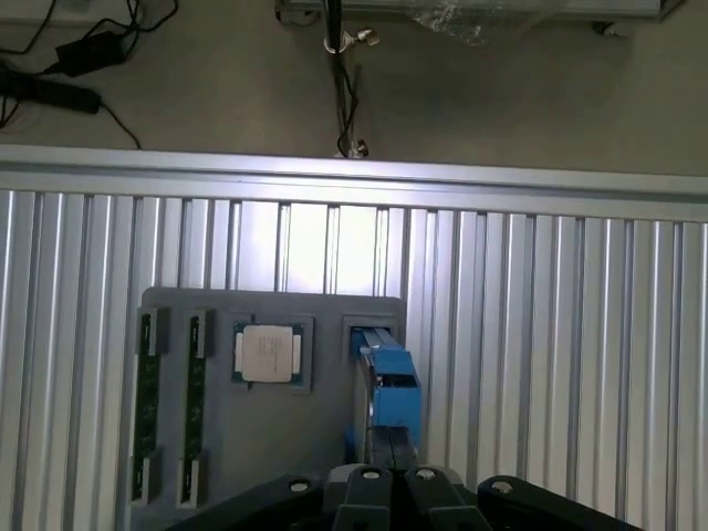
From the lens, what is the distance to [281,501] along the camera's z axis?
94mm

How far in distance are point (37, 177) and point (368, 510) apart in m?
0.389

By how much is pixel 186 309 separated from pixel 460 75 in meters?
1.134

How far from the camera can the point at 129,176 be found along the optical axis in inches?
13.78

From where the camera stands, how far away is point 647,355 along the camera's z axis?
0.350m

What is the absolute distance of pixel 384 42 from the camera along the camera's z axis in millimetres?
1216

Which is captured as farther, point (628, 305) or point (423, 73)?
point (423, 73)

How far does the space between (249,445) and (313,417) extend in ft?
0.175

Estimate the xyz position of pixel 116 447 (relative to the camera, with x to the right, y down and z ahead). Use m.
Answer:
(-0.189, 0.141, 0.344)

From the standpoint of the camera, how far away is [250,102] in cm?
120.7

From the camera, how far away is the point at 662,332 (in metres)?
0.351

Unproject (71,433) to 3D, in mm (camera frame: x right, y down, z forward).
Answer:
(-227, 131, 346)

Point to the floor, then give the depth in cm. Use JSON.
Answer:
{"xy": [222, 89], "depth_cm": 120.7}

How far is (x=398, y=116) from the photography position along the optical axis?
1.202 m

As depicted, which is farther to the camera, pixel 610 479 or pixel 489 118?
pixel 489 118

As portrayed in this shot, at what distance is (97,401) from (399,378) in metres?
0.278

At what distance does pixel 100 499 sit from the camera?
13.48 inches

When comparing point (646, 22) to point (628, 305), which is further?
point (646, 22)
